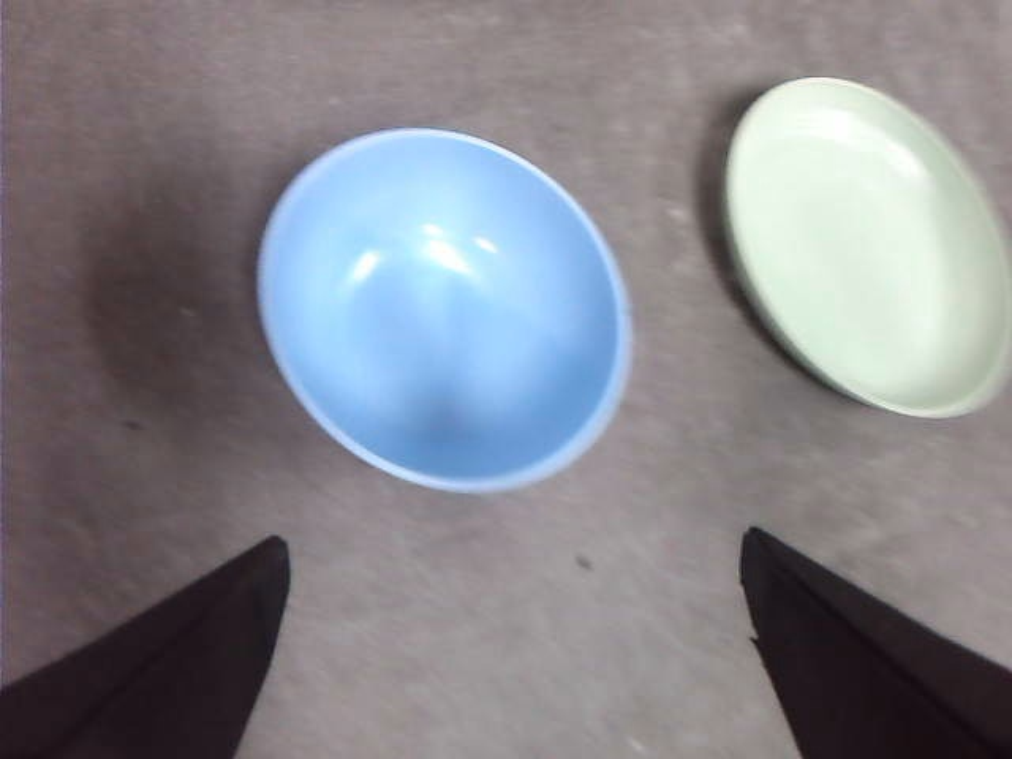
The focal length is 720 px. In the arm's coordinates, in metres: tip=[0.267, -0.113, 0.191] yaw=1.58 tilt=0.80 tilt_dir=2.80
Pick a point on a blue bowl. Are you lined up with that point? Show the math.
Blue bowl: pixel (445, 309)
Going straight down, the gripper lands at: (374, 616)
Gap right in the image ≈ 0.019 m
Gap up in the image ≈ 0.124 m
Image right, in the arm's axes = (cos(yaw), sin(yaw)) = (cos(1.58), sin(1.58)) = (-0.009, 1.000)
Image up, in the arm's axes = (-sin(yaw), cos(yaw)) = (-1.000, -0.009)
Move = gap right * image right + gap up * image up = 0.019 * (-0.009, 1.000) + 0.124 * (-1.000, -0.009) = (-0.124, 0.018) m
New position = tip + move = (0.267, -0.113) + (-0.124, 0.018) = (0.143, -0.095) m
Length of the move = sqrt((-0.124)^2 + 0.018^2) = 0.125 m
Lined up (within 0.02 m)? 0.125 >= 0.02, so no
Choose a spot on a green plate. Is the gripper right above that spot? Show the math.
Green plate: pixel (870, 241)
Going straight down, the gripper lands at: (374, 616)
Gap right in the image ≈ 0.274 m
Gap up in the image ≈ 0.213 m
Image right, in the arm's axes = (cos(yaw), sin(yaw)) = (cos(1.58), sin(1.58)) = (-0.009, 1.000)
Image up, in the arm's axes = (-sin(yaw), cos(yaw)) = (-1.000, -0.009)
Move = gap right * image right + gap up * image up = 0.274 * (-0.009, 1.000) + 0.213 * (-1.000, -0.009) = (-0.215, 0.272) m
New position = tip + move = (0.267, -0.113) + (-0.215, 0.272) = (0.052, 0.159) m
Length of the move = sqrt((-0.215)^2 + 0.272^2) = 0.347 m
Lined up (within 0.02 m)? 0.347 >= 0.02, so no
